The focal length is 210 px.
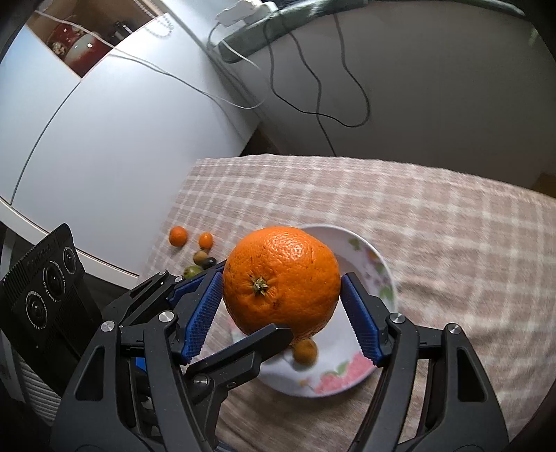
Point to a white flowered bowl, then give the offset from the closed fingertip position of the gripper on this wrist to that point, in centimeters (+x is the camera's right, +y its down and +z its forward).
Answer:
[368,369], offset (7.5, 9.0, 0.7)

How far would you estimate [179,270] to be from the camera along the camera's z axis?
1.187ft

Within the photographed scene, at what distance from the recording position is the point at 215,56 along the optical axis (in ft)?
1.56

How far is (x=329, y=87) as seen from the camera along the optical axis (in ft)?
1.47

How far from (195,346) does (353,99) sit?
1.885 ft

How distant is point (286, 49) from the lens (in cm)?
37.9

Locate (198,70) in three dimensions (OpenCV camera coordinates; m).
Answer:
(-0.231, -0.427, 0.471)

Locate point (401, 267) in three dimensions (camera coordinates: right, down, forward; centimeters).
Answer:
(12.7, 4.9, 19.2)

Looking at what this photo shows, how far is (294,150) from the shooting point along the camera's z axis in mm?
764

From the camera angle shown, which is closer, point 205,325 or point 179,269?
point 205,325

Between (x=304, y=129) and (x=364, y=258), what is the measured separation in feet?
1.76

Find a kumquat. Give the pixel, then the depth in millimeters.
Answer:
[206,240], 341 millimeters

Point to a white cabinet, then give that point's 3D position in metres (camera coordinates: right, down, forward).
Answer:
(104, 139), at (-0.391, -0.179, 0.335)

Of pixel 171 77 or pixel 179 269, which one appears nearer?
pixel 179 269

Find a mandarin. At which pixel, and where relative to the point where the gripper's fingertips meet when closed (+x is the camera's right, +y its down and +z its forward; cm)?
[178,236], offset (-19.3, -0.3, 24.7)

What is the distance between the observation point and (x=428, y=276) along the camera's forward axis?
0.565ft

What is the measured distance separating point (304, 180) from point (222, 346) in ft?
0.86

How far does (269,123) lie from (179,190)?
390mm

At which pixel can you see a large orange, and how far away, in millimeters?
(281, 278), 101 millimeters

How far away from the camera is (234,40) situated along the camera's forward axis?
40.3 cm

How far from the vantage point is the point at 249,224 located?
325mm

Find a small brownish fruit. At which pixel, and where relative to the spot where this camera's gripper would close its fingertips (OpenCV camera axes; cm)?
[305, 351], offset (2.4, 9.0, 4.7)

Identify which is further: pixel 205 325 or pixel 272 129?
pixel 272 129
